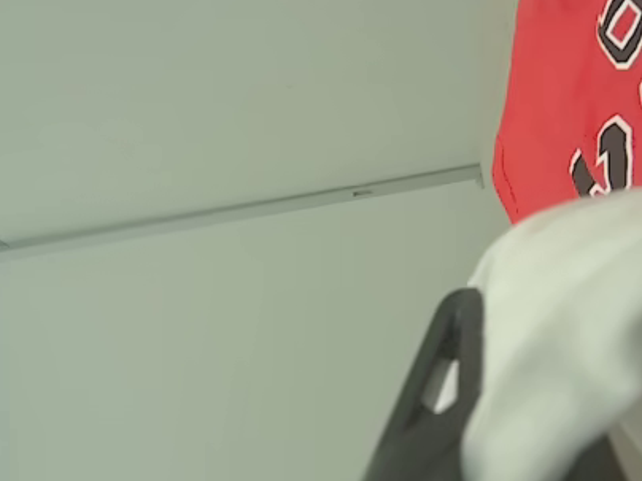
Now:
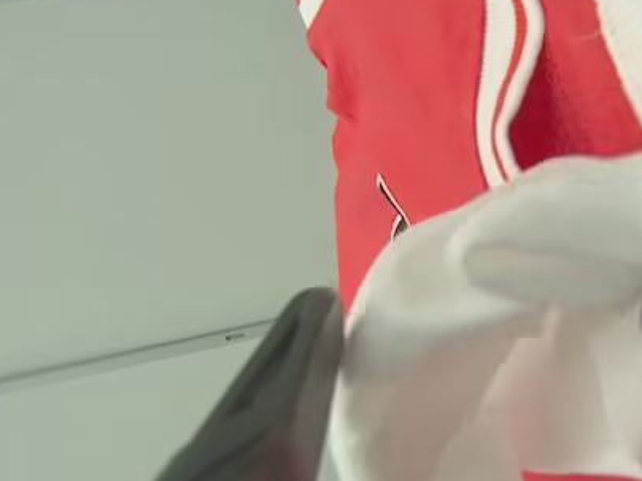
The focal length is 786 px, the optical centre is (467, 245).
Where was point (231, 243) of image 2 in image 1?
[363, 98]
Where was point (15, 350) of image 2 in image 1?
[162, 194]
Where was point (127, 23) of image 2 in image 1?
out of view
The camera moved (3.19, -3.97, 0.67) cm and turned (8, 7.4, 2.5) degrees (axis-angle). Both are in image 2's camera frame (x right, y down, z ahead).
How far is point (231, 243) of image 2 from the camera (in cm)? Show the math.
In image 1: (363, 98)
Lens distortion: small
Corrected for the turn = (363, 98) rotated by (-8, -7.4, -2.5) degrees = (256, 214)
Shift in y = 214 - 243 = -29 px
Pixels from centre = 214 - 245 = -31 px
Depth = (focal length * move down - pixels from centre * move ahead) / shift = (786 * (-3.97) - (-31) * 0.67) / (-29) = (-3120.42 - (-20.77)) / (-29) = -3099.65 / (-29) = 106.9 cm
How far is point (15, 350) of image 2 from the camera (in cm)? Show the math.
In image 1: (162, 194)
Lens distortion: small
Corrected for the turn = (162, 194) rotated by (-8, -7.4, -2.5) degrees = (38, 321)
Shift in y = 321 - 350 = -29 px
Pixels from centre = 321 - 245 = 76 px
Depth = (focal length * move down - pixels from centre * move ahead) / shift = (786 * (-3.97) - 76 * 0.67) / (-29) = (-3120.42 - 50.92) / (-29) = -3171.34 / (-29) = 109.4 cm
